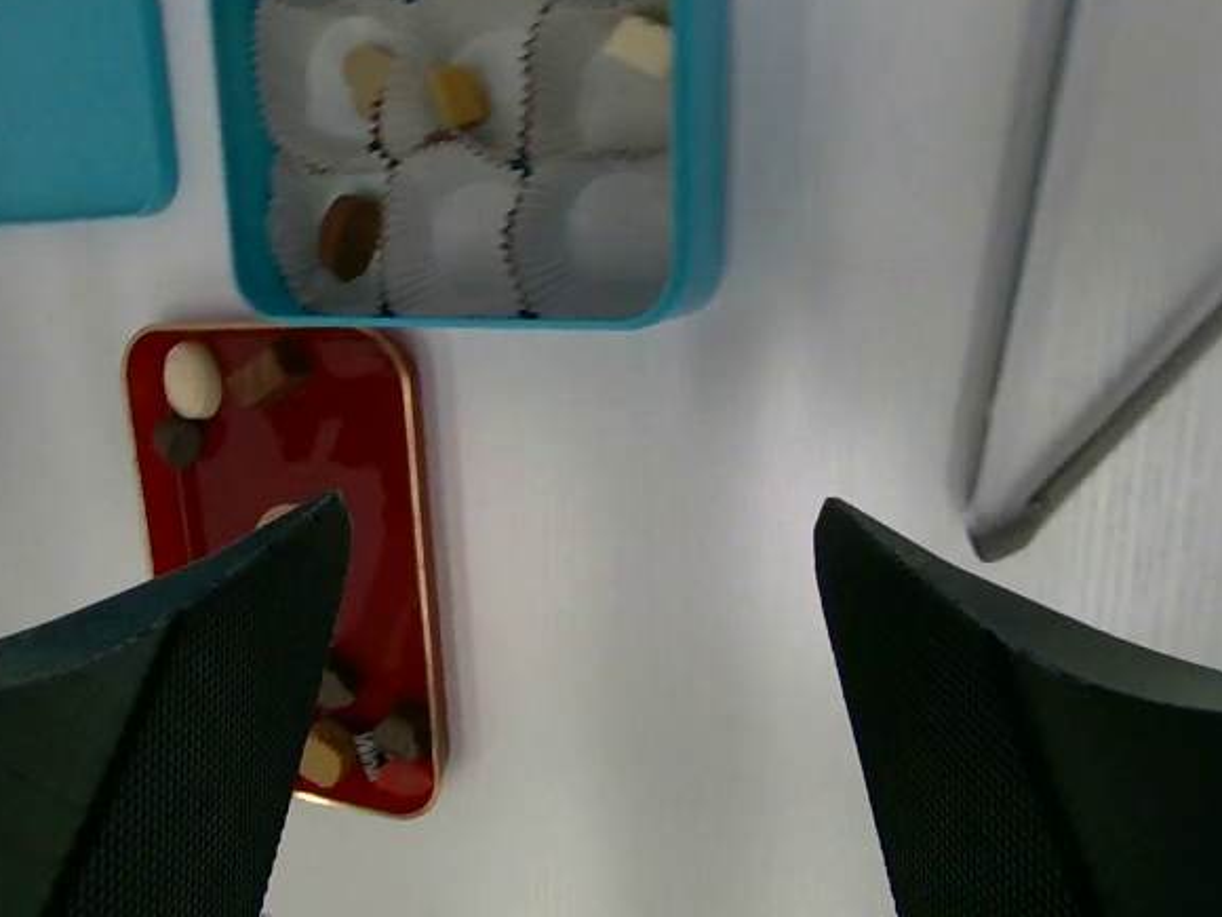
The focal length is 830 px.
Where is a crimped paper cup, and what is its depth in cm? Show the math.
Location: (449, 199)
Edges: (452, 144), (452, 317)
Apparent size = 317 − 144 = 173 px
Physical size ≈ 6.9 cm
Depth = focal length × physical size / apparent size = 830 × 6.9 / 173 = 33.1 cm
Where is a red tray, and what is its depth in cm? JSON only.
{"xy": [346, 433], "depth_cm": 38.6}
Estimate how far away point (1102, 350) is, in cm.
27.3
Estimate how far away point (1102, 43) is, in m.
0.257
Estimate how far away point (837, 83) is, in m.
0.287
